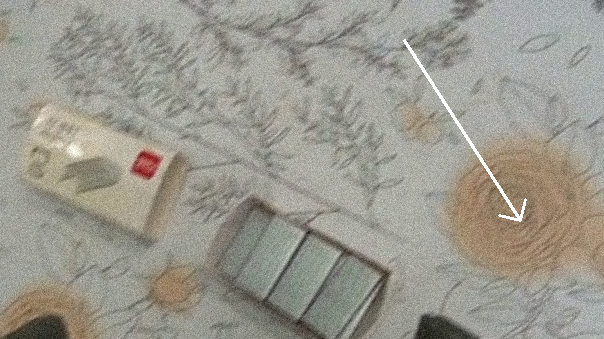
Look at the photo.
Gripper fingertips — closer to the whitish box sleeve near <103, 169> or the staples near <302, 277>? the staples
